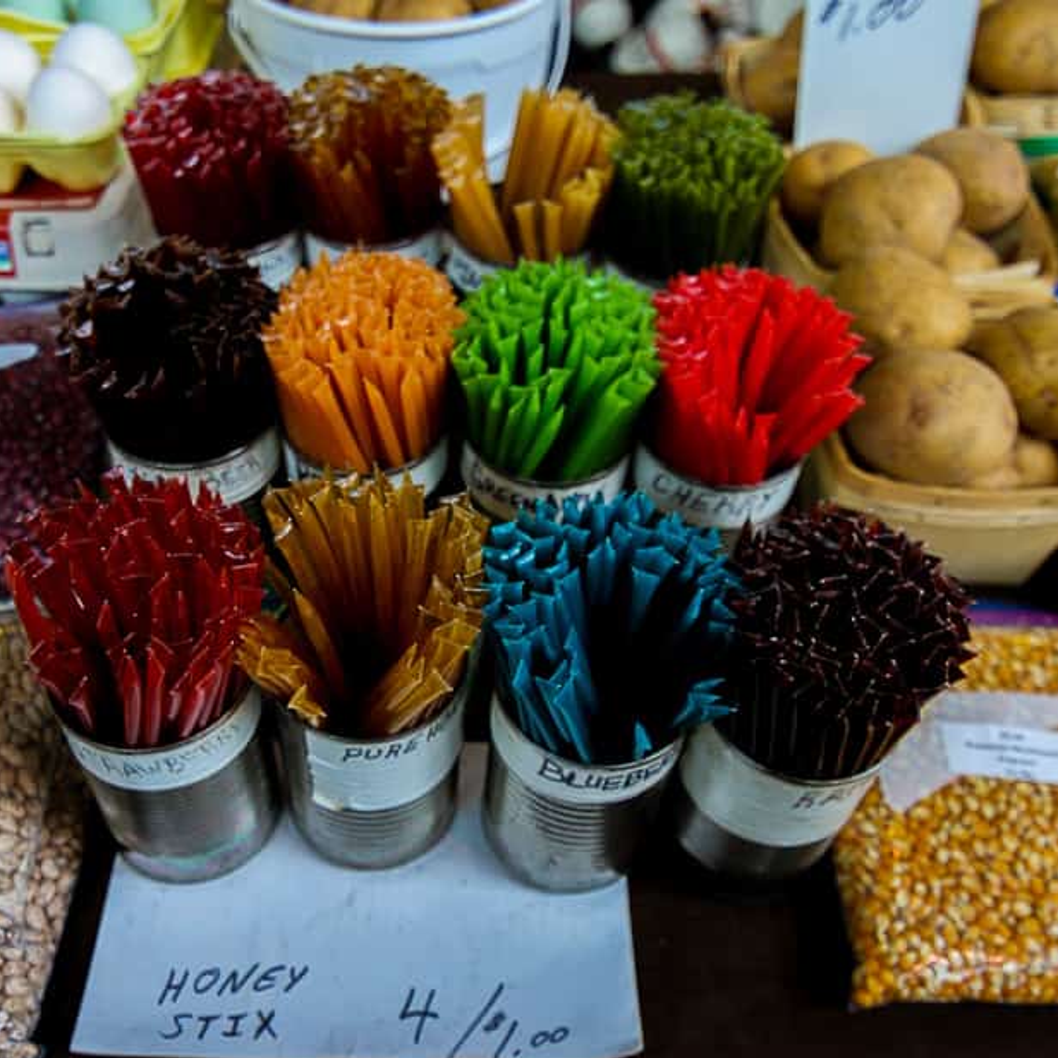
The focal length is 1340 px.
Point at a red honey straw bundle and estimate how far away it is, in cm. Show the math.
Position in the image: (138, 607)
Edge pixels: (131, 747), (145, 481)
Span in the image = √((145 - 131)² + (747 - 481)²) = 266 px
Physical span ≈ 9.2 cm
Depth = focal length · physical span / span in the image = 1340 · 9.2 / 266 = 46.3 cm
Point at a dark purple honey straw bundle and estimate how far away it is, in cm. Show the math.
Position in the image: (837, 643)
Edge pixels: (799, 777), (873, 519)
Span in the image = √((873 - 799)² + (777 - 519)²) = 268 px
Physical span ≈ 9.1 cm
Depth = focal length · physical span / span in the image = 1340 · 9.1 / 268 = 45.5 cm
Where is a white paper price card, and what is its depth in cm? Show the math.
Position in the image: (366, 959)
Edge pixels: (91, 969), (629, 959)
Span in the image = √((629 - 91)² + (969 - 959)²) = 538 px
Physical span ≈ 21.5 cm
Depth = focal length · physical span / span in the image = 1340 · 21.5 / 538 = 53.6 cm
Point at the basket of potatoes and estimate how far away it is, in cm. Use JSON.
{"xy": [986, 440], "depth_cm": 63.6}
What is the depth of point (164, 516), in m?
0.471
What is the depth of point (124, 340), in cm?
54.0
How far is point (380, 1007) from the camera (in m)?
0.526
